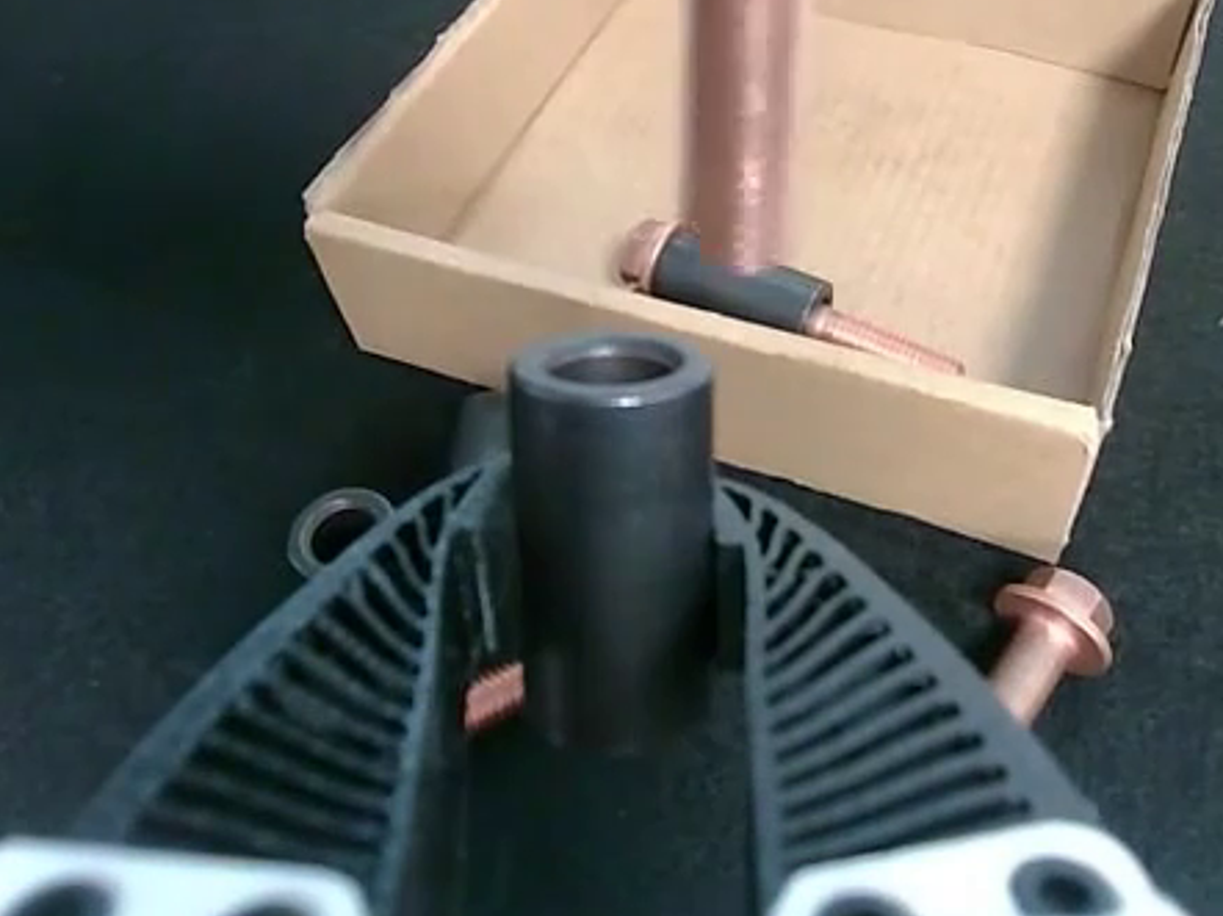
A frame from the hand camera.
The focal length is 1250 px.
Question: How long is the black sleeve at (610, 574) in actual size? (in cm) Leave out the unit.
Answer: 3.9

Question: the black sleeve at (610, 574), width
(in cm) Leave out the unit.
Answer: 1.9

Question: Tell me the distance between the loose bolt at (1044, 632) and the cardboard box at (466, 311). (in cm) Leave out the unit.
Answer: 11.8

